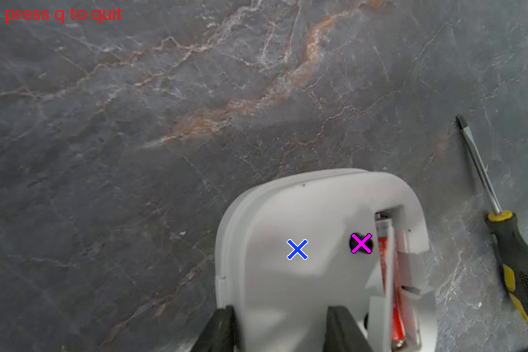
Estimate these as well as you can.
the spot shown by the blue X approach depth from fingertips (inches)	0.4
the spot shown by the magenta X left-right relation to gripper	right
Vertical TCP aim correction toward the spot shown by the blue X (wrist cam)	up
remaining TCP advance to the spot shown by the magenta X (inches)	0.7
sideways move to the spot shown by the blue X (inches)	right by 0.3
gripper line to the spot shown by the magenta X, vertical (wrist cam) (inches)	up by 0.7
